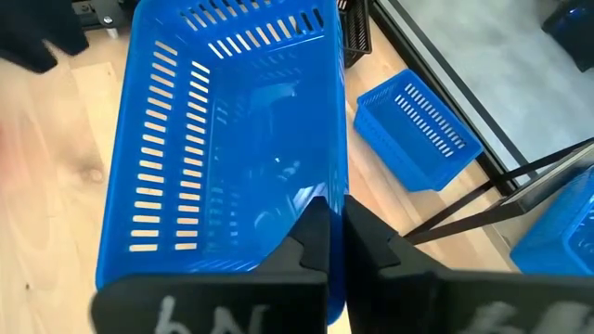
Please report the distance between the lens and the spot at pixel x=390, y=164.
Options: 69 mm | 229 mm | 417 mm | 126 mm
417 mm
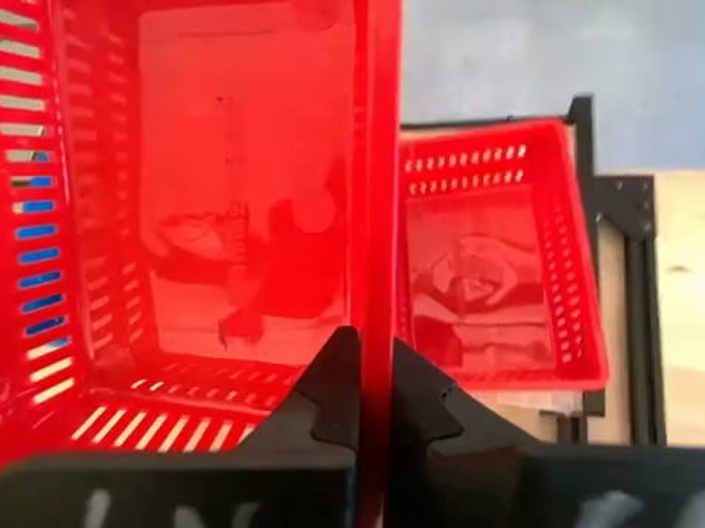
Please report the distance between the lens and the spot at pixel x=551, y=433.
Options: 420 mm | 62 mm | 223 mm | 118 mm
420 mm
